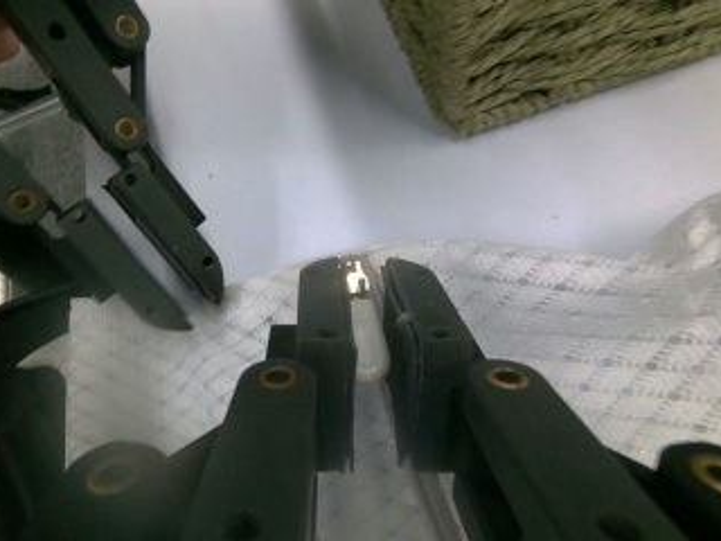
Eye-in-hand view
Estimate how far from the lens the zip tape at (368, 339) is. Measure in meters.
Roughly 0.092 meters
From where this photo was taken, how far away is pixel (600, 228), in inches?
Roughly 5.4 inches
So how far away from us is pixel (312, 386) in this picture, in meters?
Roughly 0.068 meters
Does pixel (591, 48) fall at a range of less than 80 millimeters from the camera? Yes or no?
No
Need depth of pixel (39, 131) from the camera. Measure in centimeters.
Roughly 110.8 centimeters
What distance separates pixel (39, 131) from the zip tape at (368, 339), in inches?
Roughly 52.2 inches
